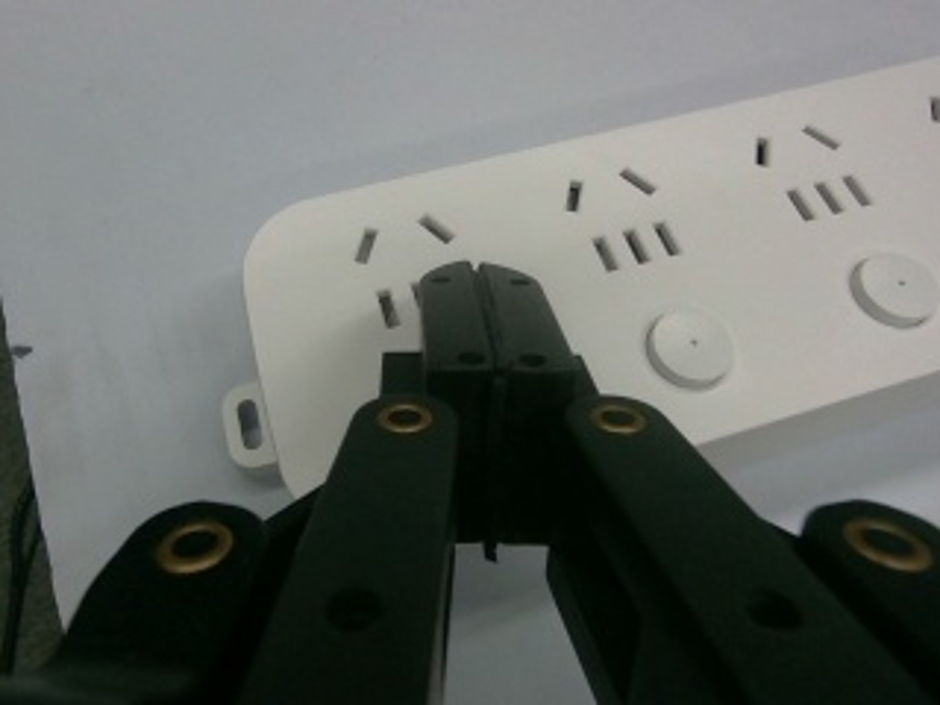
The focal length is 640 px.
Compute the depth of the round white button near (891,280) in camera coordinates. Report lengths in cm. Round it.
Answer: Approximately 12 cm.
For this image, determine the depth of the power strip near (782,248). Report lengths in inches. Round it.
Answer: Approximately 5 in.
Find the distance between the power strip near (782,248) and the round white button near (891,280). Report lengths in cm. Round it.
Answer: Approximately 2 cm.
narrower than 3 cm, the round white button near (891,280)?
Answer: Yep.
